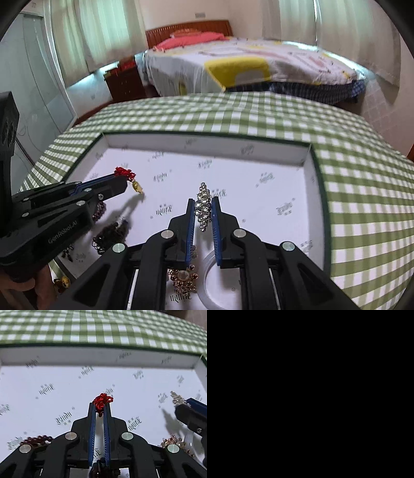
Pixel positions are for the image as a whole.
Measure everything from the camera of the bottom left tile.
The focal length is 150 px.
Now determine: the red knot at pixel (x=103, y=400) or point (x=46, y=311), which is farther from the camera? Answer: Point (x=46, y=311)
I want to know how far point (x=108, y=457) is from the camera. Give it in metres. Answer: ~0.074 m
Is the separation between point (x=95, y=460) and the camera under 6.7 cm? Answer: No
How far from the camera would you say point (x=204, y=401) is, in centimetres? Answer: ~20.1 cm
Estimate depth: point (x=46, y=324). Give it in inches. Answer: ~9.4 in
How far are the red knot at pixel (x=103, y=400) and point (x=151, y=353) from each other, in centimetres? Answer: ~11.9 cm
